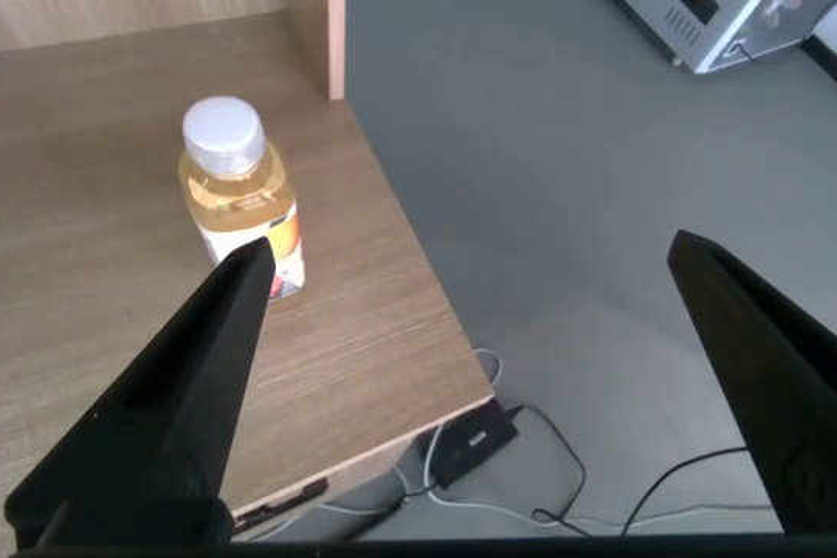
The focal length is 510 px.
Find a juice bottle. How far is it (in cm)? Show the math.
Pixel: (239, 196)
Opposite edges: (193, 217), (288, 181)
Size in the image = sqrt((288 - 193)**2 + (217 - 181)**2) = 102 px
Actual size ~ 5.9 cm
Depth = focal length * actual size / size in the image = 510 * 5.9 / 102 = 29.5 cm
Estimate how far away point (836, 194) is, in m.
1.773
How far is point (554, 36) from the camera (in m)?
1.986
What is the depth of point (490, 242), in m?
1.455
